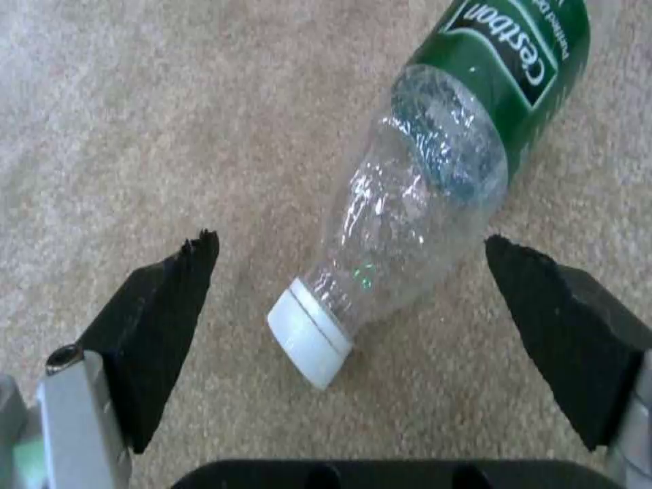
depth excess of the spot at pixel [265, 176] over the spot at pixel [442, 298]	4.4 cm.
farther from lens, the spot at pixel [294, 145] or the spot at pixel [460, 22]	The spot at pixel [294, 145].
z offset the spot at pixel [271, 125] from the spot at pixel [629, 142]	5.4 cm.
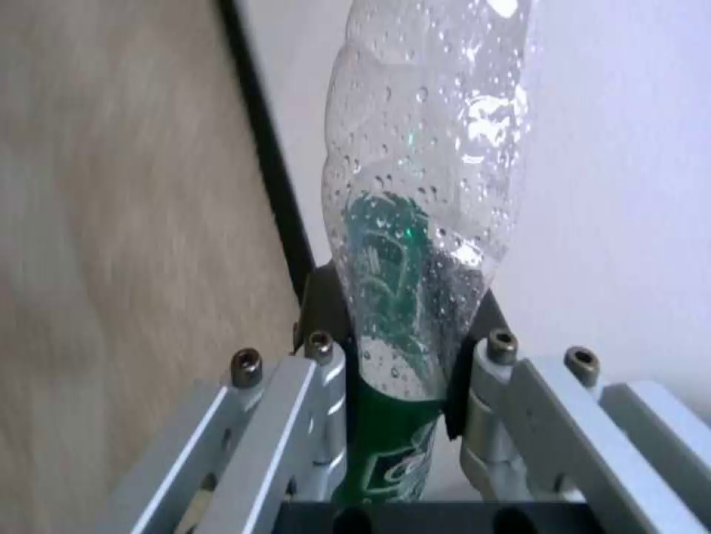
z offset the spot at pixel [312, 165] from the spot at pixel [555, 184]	9.9 cm.
